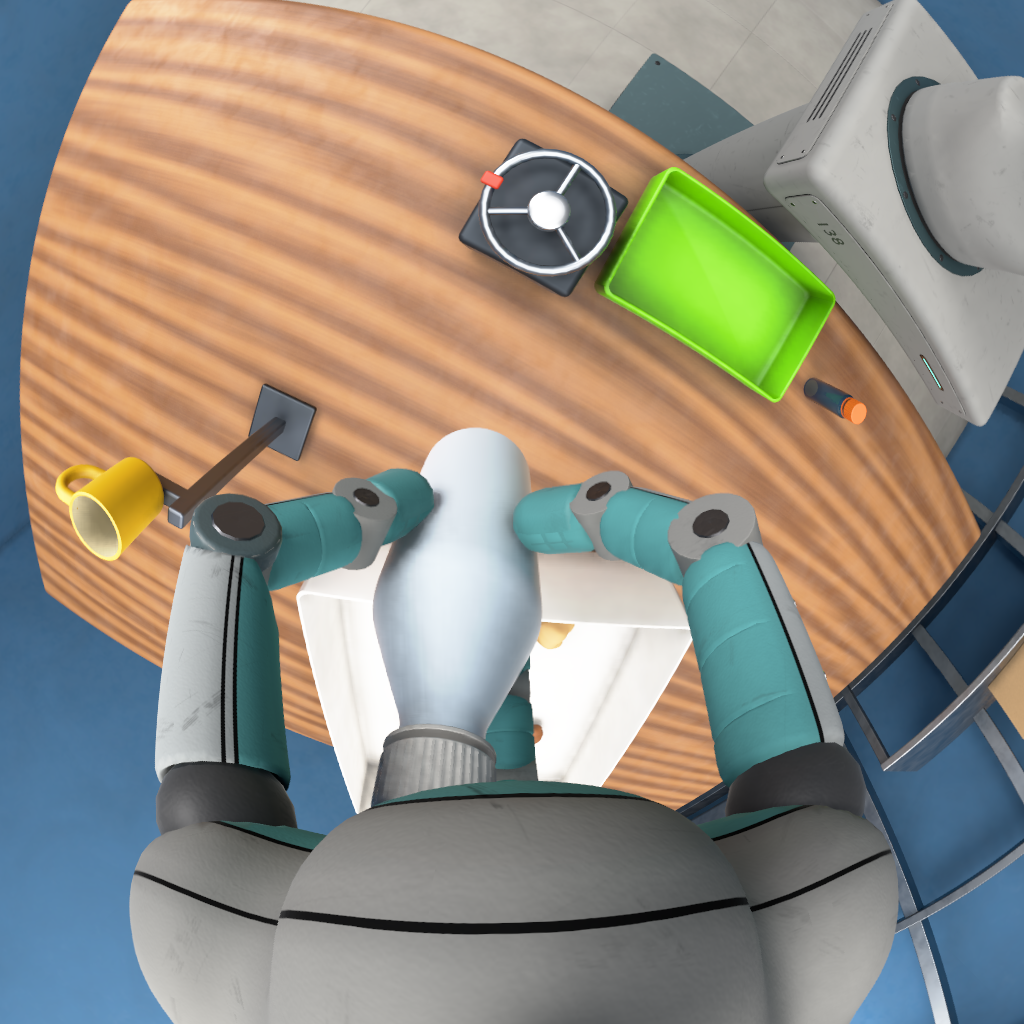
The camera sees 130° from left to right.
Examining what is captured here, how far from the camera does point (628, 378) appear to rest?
17.27 inches

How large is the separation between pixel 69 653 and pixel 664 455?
197.8 centimetres

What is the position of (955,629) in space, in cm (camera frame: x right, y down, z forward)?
(160.5, 42.5, 102.2)

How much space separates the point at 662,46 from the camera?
66.1 centimetres

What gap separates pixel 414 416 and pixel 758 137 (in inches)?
20.05

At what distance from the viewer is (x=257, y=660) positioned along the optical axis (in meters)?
0.066

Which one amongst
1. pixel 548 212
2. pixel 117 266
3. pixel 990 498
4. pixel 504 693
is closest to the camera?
pixel 504 693

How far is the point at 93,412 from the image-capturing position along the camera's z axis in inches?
16.49

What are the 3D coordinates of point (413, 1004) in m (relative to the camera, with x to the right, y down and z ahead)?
(-0.006, 0.028, 0.014)

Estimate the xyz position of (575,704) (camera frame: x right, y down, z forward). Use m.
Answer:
(0.106, 0.322, 0.701)

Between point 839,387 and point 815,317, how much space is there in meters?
0.123

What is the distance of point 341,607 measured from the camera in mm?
574

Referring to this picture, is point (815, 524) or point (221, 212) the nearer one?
point (221, 212)

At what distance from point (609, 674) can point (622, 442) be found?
1.250ft

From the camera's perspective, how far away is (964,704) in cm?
66.0

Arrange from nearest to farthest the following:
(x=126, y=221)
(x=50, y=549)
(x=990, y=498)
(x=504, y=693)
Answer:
(x=504, y=693) → (x=126, y=221) → (x=50, y=549) → (x=990, y=498)

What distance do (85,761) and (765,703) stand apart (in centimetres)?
178.9

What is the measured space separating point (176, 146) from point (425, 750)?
1.956ft

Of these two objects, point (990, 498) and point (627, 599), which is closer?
point (627, 599)

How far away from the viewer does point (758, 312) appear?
395 mm

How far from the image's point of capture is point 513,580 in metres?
0.129

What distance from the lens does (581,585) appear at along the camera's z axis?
48.1 centimetres
